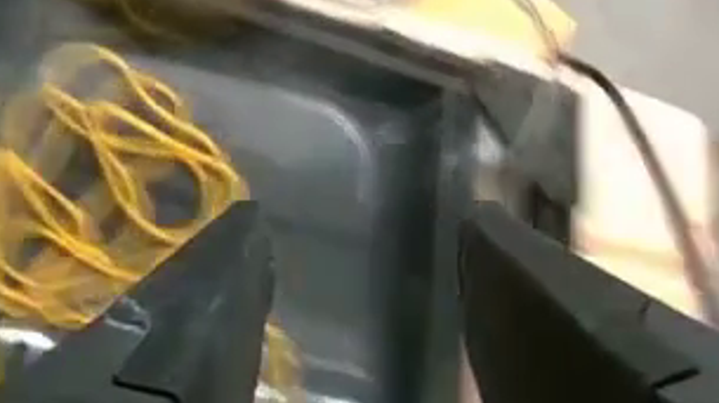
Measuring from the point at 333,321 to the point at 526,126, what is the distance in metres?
0.134

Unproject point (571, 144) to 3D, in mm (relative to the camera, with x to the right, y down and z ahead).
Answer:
(101, -28, 377)

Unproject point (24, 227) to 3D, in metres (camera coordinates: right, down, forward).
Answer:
(-0.115, 0.009, 0.257)

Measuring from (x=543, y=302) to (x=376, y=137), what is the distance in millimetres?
259

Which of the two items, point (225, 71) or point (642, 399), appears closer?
point (642, 399)

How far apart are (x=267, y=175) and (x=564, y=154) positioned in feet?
0.497

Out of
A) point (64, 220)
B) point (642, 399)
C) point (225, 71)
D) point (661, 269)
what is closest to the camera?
point (642, 399)

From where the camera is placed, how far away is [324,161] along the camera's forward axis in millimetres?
320

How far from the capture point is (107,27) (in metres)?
0.283

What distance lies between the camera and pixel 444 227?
0.335m

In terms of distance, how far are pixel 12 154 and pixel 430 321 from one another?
0.576 feet

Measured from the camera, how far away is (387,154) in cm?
33.6

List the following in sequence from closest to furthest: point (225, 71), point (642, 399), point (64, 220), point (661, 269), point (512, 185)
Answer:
point (642, 399) → point (64, 220) → point (225, 71) → point (512, 185) → point (661, 269)

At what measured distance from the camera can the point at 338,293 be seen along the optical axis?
0.312 metres

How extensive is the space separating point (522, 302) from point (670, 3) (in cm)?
199.8

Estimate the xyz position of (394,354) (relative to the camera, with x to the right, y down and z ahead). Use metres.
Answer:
(0.013, 0.061, 0.319)

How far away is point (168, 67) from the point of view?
29.3cm

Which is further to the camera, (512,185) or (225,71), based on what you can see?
(512,185)

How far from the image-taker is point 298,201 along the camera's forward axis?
0.310 meters

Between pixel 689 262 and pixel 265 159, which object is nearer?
pixel 265 159

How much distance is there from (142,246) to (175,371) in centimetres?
22.0

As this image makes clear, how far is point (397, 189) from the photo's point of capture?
1.096 ft

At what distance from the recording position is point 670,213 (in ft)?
1.340
